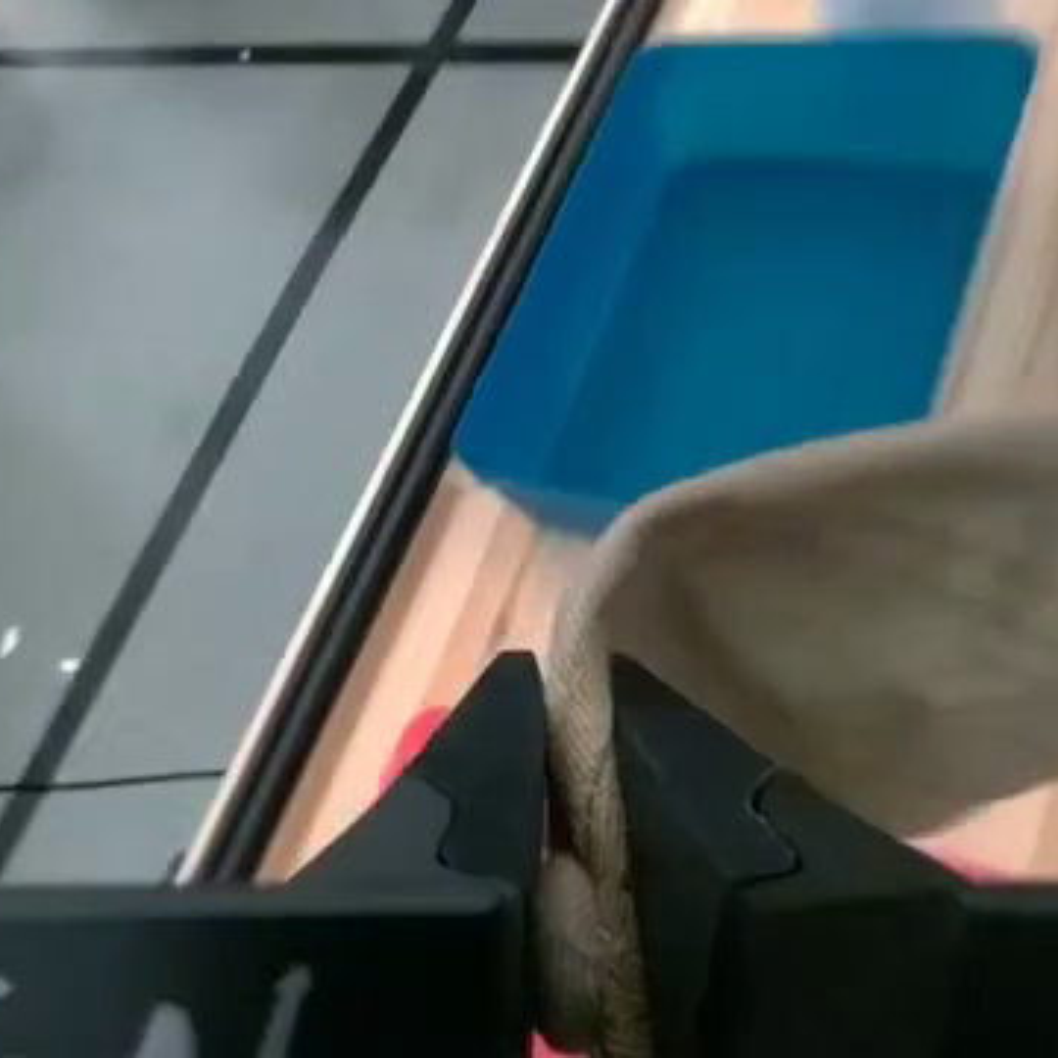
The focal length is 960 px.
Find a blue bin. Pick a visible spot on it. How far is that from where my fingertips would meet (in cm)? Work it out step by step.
Where the fingertips would meet: at (569, 704), depth ~ 11.0 cm
Blue bin: at (730, 324), depth ~ 46.9 cm
Forward = object depth - fingertip depth = 46.9 - 11.0 = 35.9 cm
Right of the fingertips ~ 11.3 cm
Down from the fingertips ~ -12.4 cm
Total distance = sqrt(forward**2 + right**2 + down**2) = sqrt(35.9**2 + 11.3**2 + (-12.4)**2) = 39.6 cm
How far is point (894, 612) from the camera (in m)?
0.14
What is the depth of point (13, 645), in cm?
178.7
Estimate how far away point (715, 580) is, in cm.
13.3
